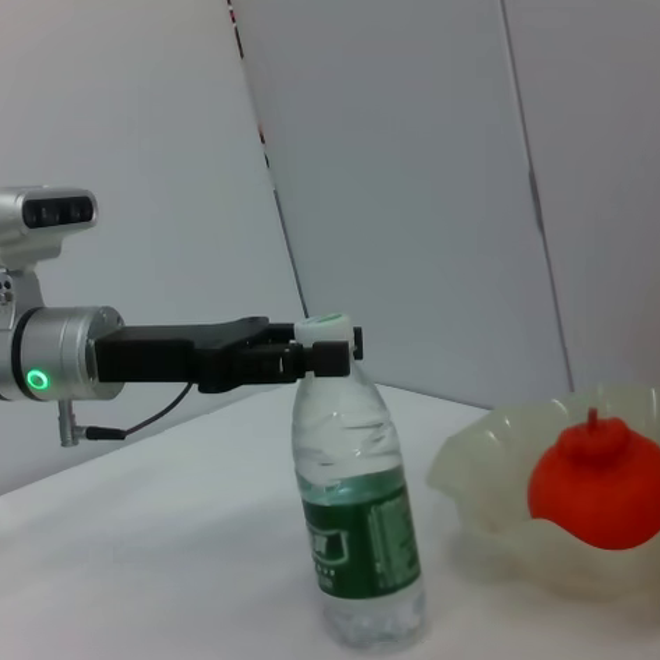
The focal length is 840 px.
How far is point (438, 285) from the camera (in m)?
0.78
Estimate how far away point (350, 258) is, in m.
0.90
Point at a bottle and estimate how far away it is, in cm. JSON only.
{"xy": [348, 461], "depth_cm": 44.5}
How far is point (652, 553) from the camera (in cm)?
43.9
